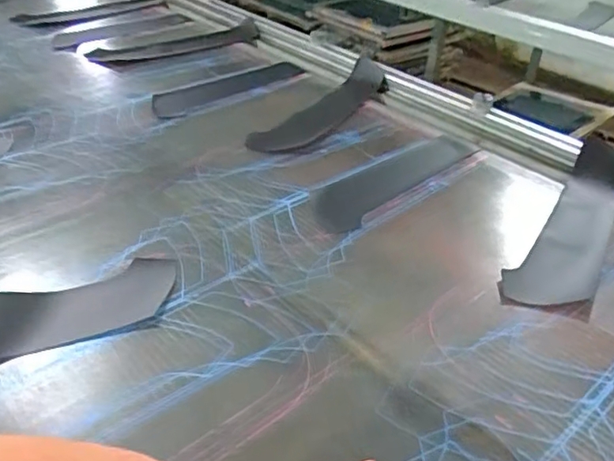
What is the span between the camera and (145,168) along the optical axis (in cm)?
99.5

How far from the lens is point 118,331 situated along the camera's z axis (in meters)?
0.687

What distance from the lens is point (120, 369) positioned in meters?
0.650

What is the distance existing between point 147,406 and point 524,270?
50.9cm

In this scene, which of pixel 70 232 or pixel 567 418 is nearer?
pixel 567 418

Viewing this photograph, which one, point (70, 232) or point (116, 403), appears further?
point (70, 232)

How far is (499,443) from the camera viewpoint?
596 mm

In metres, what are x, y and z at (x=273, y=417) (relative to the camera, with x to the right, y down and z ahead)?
(-0.035, 0.192, 0.603)

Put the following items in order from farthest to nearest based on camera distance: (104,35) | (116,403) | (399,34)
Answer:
(399,34) > (104,35) > (116,403)

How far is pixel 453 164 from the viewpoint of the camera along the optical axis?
1.023m

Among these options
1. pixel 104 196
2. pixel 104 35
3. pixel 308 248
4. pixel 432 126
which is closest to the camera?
pixel 308 248

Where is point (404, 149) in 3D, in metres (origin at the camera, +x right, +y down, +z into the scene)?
(0.179, -0.147, 1.073)

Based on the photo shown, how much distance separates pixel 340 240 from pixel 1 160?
59.4 cm

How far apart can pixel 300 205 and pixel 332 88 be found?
431mm

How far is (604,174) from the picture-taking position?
0.976m

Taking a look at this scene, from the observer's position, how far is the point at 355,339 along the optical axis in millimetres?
703

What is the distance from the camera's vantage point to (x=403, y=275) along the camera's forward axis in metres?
0.788

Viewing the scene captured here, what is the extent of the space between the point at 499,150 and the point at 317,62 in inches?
21.29

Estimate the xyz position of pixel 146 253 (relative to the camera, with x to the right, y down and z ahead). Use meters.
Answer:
(-0.220, 0.031, 0.805)

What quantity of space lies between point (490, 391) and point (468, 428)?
0.190ft

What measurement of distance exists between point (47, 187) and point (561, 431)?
0.803 m

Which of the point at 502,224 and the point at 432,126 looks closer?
the point at 502,224

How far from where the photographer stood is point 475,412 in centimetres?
62.3
